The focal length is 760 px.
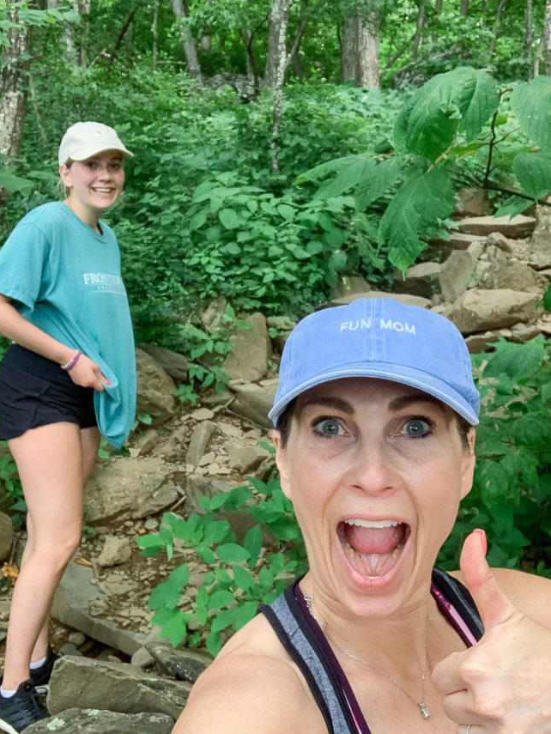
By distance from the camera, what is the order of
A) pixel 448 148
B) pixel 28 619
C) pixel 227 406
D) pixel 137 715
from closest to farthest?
1. pixel 448 148
2. pixel 137 715
3. pixel 28 619
4. pixel 227 406

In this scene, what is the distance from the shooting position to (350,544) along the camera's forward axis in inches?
55.5

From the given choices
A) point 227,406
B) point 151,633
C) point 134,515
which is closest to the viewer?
point 151,633

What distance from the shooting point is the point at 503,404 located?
11.5 ft

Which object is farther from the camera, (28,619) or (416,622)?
(28,619)

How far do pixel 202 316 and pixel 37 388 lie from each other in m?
3.92

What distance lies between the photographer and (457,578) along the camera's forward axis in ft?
5.67

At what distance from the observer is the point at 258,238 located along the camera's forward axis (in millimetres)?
7160

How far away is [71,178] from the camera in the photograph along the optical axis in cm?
314

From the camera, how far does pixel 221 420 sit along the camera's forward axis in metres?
6.10

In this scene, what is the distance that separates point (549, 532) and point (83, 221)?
242 cm

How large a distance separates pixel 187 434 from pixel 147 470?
2.07 feet

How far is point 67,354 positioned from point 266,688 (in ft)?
6.29

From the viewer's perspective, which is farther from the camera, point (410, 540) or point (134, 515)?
point (134, 515)

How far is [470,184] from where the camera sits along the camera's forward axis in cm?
937

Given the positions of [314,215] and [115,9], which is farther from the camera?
[115,9]

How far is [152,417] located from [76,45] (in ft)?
26.0

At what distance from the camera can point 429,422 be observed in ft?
4.64

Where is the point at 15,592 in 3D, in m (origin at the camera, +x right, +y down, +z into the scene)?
(-0.99, 0.86, 2.85)

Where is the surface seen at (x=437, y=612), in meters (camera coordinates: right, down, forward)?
(0.36, 0.55, 1.68)

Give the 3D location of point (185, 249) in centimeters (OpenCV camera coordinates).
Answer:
(-83, -109, 707)

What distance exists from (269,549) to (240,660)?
3185mm

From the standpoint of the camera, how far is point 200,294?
6.86m
